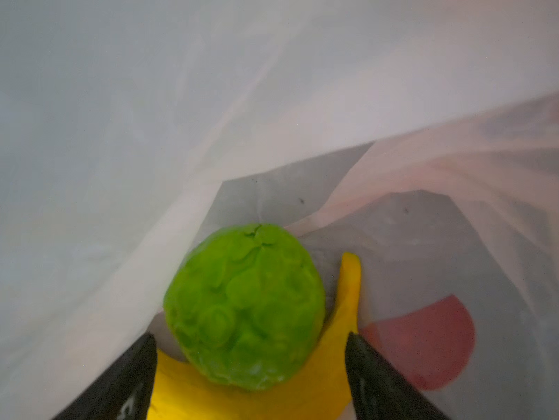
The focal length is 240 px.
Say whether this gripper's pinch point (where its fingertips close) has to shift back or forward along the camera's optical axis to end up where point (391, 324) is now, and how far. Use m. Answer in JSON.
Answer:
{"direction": "forward", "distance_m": 0.039}

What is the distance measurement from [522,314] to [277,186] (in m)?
0.138

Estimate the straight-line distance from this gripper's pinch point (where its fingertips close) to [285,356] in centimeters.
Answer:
2.5

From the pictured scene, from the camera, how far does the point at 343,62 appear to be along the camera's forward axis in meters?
0.180

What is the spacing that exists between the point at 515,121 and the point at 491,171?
0.108 feet

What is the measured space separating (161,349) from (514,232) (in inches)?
8.08

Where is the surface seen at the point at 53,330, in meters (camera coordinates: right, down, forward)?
(-0.165, 0.082, 0.154)

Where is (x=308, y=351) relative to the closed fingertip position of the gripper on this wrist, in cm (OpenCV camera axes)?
(2.6, 1.5, 2.4)

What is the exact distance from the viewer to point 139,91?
0.666 feet

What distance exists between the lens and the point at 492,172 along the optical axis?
0.480 ft

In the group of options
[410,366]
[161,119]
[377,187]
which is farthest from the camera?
[161,119]

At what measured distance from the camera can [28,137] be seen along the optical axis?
0.210m

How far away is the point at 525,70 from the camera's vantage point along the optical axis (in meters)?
0.160

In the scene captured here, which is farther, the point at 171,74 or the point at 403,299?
the point at 171,74

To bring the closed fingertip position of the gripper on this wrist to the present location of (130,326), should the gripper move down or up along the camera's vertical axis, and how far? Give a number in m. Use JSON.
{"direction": "down", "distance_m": 0.023}

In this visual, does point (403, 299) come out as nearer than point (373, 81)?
Yes

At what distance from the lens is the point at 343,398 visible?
120 millimetres

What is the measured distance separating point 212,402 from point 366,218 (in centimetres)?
12.8

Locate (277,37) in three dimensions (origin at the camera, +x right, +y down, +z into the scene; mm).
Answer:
(-2, -134, 196)

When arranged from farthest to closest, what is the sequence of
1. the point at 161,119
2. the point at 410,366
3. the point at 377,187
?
the point at 161,119
the point at 377,187
the point at 410,366

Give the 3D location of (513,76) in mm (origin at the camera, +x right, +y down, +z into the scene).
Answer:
(141, -76, 160)

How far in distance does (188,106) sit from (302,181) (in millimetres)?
116

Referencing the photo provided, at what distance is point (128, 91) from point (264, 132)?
0.142 m

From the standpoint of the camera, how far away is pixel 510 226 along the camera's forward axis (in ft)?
0.454

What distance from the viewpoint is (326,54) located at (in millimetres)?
184

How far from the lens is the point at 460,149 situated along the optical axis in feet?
0.498
